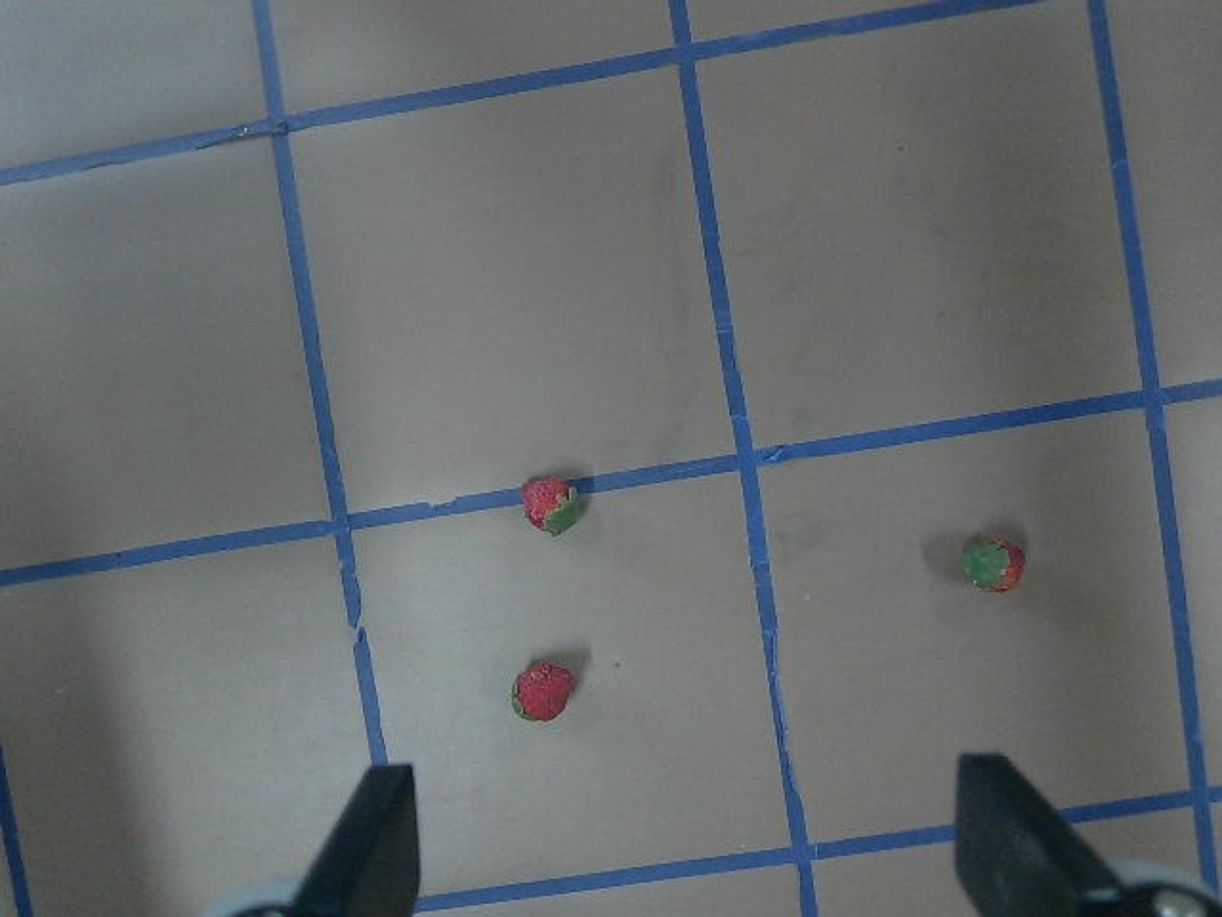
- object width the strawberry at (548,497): 3 centimetres
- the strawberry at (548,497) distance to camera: 50 centimetres
